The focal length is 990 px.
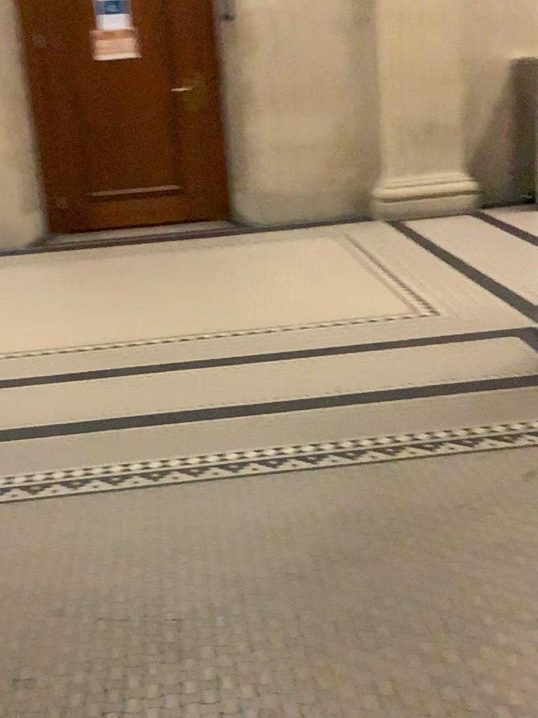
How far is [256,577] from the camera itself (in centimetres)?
243

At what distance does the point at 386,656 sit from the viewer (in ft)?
6.82

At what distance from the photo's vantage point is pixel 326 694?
77.5 inches

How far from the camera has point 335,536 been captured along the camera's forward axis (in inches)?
103

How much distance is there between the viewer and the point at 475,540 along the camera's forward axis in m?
2.54

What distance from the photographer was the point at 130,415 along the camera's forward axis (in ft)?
11.8

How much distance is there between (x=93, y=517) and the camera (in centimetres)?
281

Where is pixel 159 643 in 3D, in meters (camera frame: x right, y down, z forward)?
(-0.24, 0.63, 2.18)

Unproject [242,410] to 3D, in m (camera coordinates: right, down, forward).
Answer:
(-0.10, 0.19, 3.56)

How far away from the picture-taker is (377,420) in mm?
3392

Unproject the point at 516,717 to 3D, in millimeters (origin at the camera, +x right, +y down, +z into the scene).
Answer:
(465, 674, 1864)

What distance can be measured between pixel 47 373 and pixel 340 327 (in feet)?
4.29

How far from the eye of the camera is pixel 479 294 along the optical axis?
4.80 metres
